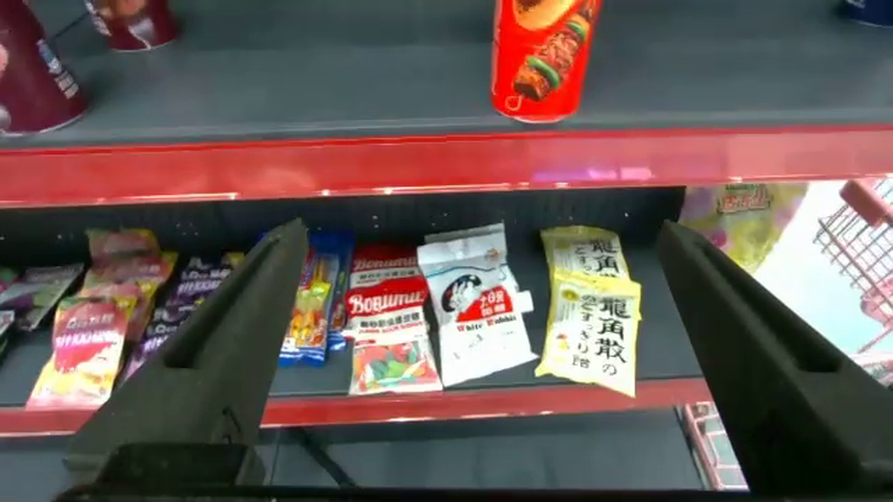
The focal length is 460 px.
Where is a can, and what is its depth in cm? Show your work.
Location: (544, 29)
Endpoints: (492, 58), (587, 62)
Apparent span = √((587 - 492)² + (62 - 58)²) = 95 px
Actual span ≈ 6.2 cm
Distance = focal length · actual span / apparent span = 460 · 6.2 / 95 = 30.0 cm
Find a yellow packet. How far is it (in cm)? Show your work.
Location: (593, 308)
Endpoints: (548, 324), (635, 339)
Apparent span = √((635 - 548)² + (339 - 324)²) = 88 px
Actual span ≈ 12.2 cm
Distance = focal length · actual span / apparent span = 460 · 12.2 / 88 = 63.8 cm
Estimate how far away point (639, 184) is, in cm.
33.9
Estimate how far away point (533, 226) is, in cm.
81.5
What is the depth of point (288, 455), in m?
0.949
